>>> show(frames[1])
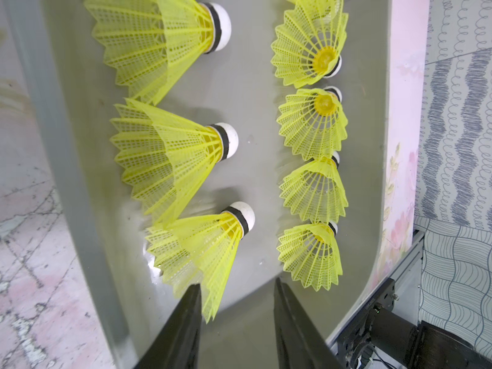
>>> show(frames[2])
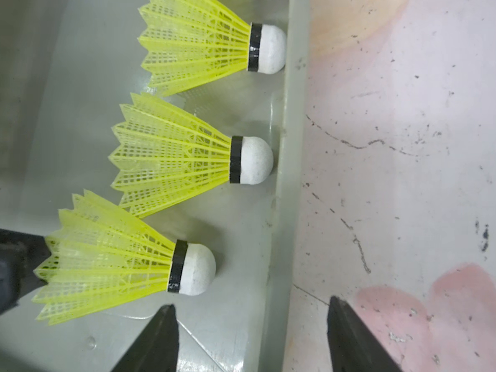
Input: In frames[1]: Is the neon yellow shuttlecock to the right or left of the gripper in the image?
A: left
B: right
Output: A
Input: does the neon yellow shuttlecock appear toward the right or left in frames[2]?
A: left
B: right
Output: A
